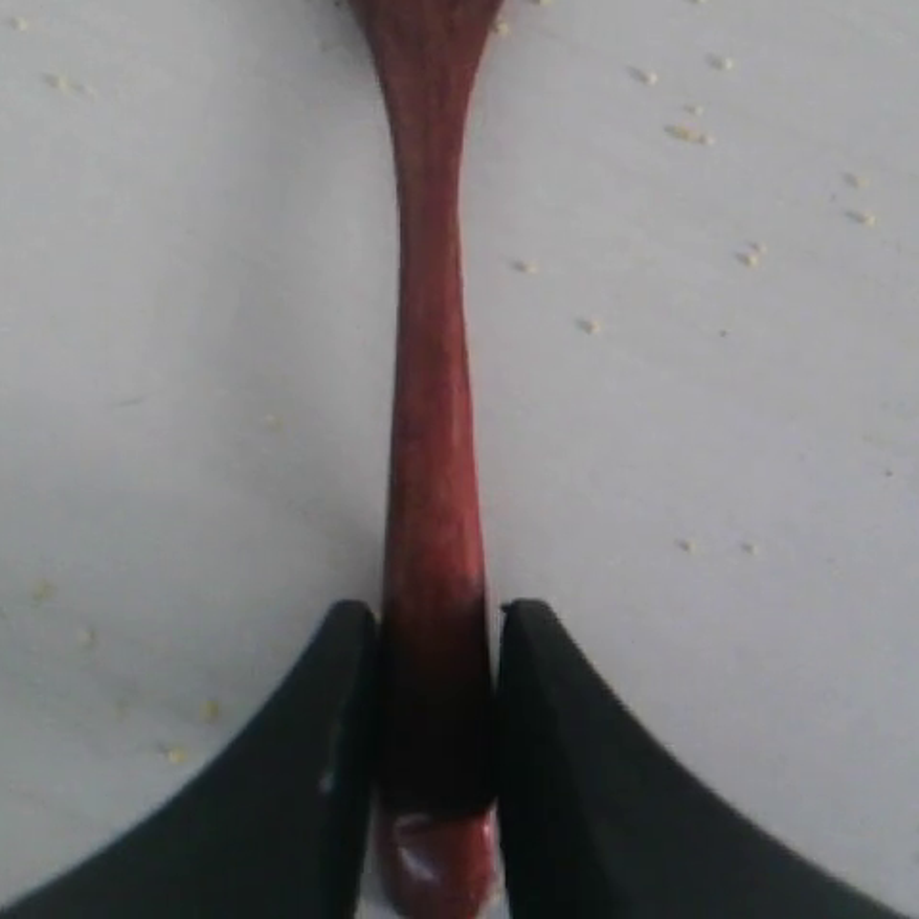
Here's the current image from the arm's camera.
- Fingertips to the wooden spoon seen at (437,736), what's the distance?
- Around 1.6 cm.
